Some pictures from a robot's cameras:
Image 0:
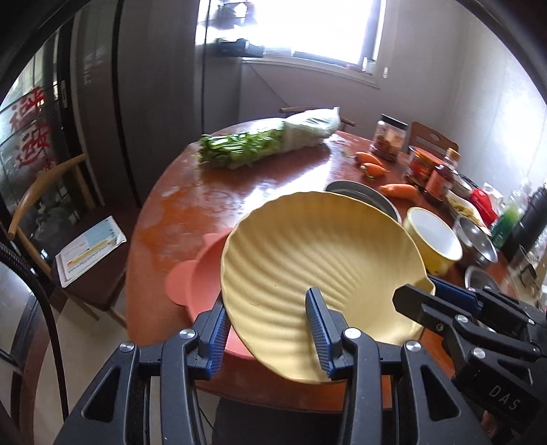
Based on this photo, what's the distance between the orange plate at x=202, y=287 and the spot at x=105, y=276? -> 56.6 cm
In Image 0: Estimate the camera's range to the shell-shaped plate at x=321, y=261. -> 15.2 cm
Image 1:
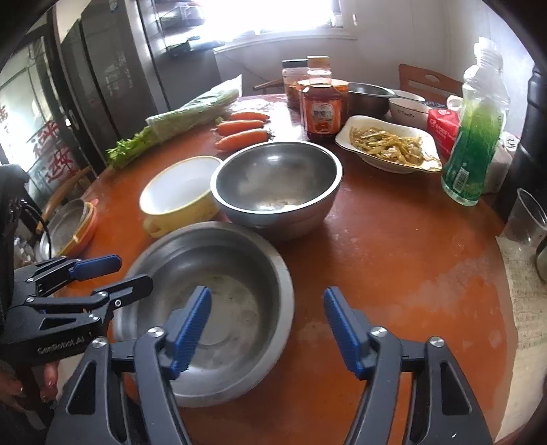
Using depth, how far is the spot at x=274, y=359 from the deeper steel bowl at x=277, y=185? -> 16.6 cm
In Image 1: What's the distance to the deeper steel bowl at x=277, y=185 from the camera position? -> 21.7 cm
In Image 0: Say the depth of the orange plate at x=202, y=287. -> 17.8 cm
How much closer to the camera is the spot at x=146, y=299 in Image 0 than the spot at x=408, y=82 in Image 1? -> 50.6 cm
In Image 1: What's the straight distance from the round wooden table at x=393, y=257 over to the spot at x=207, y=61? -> 147.5 cm
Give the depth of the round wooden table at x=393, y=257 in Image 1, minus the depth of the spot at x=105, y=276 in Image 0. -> -32.4 cm
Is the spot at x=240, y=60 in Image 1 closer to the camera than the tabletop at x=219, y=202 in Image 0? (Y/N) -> N
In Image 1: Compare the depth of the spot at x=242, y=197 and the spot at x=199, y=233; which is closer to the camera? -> The spot at x=199, y=233
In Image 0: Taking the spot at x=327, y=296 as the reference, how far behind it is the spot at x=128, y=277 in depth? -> 5.5 cm
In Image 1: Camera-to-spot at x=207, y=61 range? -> 97.2 cm
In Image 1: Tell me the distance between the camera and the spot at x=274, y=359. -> 10.2 cm
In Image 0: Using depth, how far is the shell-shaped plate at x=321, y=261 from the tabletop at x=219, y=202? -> 19.6 cm
